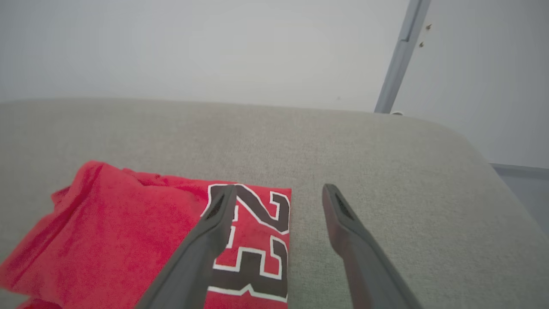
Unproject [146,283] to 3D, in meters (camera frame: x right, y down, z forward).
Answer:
(-0.088, 0.091, 0.144)

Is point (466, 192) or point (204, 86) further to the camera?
point (204, 86)

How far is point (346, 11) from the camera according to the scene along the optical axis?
435 mm

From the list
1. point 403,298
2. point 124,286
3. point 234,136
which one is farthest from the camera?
point 234,136

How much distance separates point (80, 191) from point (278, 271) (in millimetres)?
192

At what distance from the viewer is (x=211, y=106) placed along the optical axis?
39.7cm

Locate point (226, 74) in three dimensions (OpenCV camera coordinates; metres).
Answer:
(-0.123, -0.205, 0.549)

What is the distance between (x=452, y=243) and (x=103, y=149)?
1.443 ft

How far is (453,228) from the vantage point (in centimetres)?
21.3

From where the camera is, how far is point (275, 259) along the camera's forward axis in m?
0.157

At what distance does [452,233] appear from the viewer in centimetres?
20.8

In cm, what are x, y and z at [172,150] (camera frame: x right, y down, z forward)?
(-13.9, -0.4, 29.0)

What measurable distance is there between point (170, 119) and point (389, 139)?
1.175 ft

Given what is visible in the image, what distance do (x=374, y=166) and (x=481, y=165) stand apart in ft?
0.556

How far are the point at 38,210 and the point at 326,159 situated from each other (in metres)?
0.343

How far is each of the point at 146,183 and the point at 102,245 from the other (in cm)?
6.8

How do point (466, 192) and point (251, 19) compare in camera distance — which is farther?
point (251, 19)

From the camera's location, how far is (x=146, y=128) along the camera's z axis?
0.334m

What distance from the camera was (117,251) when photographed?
0.157m

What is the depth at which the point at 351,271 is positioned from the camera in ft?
0.234

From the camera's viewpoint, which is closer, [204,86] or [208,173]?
[208,173]

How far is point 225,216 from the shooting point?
0.085m

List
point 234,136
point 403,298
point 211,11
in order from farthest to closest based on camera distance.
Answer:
point 211,11, point 234,136, point 403,298
